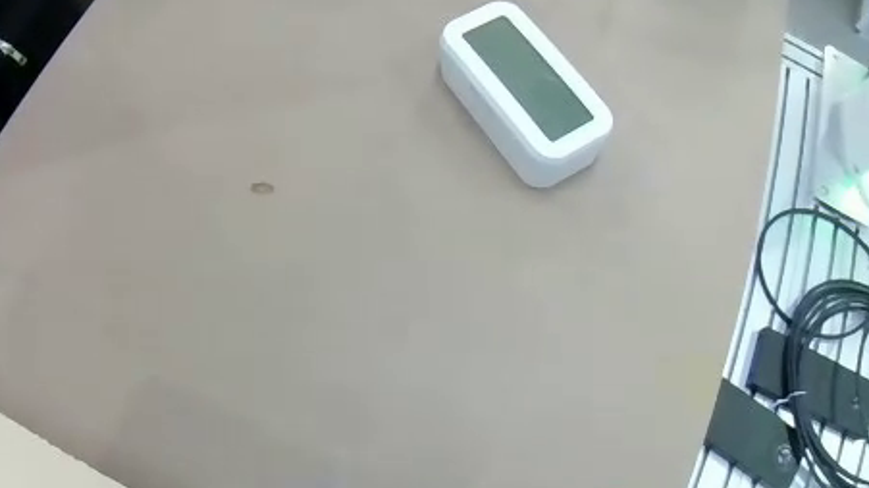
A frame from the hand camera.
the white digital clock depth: 46.0 centimeters
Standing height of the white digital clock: 4.7 centimeters
